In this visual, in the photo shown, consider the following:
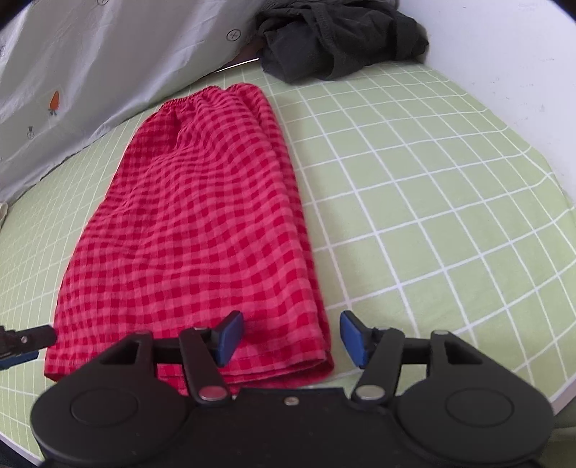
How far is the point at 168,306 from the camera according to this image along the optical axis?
16.6cm

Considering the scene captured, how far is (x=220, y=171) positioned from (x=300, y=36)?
28.4 cm

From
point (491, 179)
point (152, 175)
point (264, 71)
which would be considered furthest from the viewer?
point (264, 71)

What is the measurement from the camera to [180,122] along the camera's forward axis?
311mm

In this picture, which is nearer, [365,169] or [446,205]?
[446,205]

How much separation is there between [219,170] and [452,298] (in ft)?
0.774

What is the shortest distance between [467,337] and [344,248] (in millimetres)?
114

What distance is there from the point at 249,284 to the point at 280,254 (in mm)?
28

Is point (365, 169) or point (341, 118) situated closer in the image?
point (365, 169)

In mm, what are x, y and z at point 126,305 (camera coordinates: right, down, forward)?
(-124, 41, 166)

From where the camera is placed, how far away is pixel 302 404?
53mm

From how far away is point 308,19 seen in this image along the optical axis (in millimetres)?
288

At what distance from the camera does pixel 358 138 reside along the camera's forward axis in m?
0.268

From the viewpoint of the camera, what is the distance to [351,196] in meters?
0.228

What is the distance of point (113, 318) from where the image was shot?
0.160 metres

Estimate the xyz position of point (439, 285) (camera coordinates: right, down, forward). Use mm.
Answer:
(105, 26, 173)

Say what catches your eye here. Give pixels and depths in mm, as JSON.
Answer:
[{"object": "bed", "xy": [432, 201], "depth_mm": 210}]

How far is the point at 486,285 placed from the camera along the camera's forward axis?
0.163m
